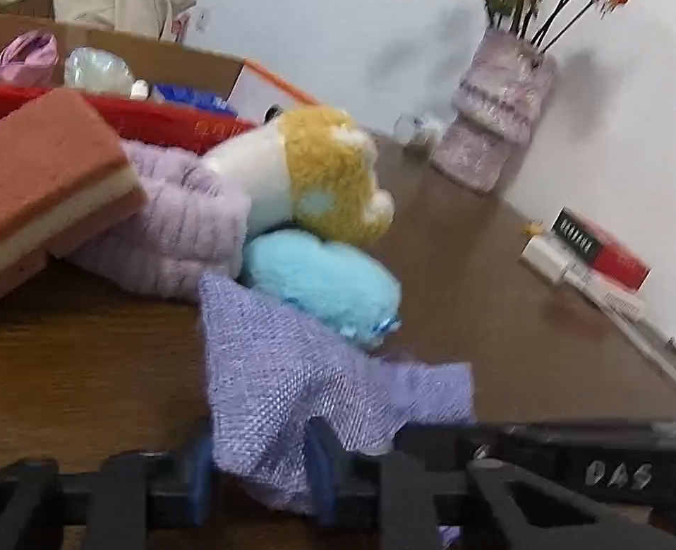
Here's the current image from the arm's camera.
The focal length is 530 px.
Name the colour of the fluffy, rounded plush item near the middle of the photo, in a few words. Light sky blue
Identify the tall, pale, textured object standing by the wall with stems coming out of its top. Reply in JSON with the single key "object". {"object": "vase"}
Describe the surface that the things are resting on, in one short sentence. They are resting on a dark brown wooden tabletop.
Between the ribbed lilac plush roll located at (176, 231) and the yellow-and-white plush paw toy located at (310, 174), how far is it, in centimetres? About 8.5 cm, straight-line.
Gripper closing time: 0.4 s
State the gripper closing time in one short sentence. The gripper closing time is 0.4 s.
